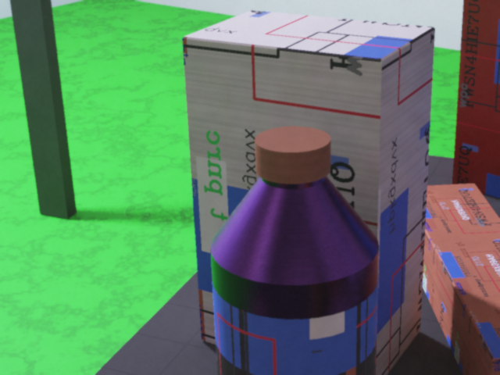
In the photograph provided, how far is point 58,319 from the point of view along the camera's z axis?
5.597ft

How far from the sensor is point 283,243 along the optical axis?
34.0 centimetres

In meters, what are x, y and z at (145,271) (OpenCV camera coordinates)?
(-0.220, 0.177, 1.871)

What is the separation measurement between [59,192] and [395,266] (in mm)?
1738

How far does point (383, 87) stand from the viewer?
38.4 cm

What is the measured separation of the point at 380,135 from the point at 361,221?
0.05m

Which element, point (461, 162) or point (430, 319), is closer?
point (430, 319)

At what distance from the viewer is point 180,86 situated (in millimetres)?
3116

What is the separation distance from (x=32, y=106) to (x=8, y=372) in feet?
2.32

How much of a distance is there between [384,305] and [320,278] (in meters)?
0.11

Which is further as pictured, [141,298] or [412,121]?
[141,298]

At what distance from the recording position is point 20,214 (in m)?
2.16

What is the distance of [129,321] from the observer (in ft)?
5.54

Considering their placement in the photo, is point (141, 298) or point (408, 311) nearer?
point (408, 311)

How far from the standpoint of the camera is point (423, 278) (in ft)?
1.76

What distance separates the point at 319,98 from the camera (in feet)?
1.31

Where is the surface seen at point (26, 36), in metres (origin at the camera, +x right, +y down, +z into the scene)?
(-0.494, -0.335, 1.963)
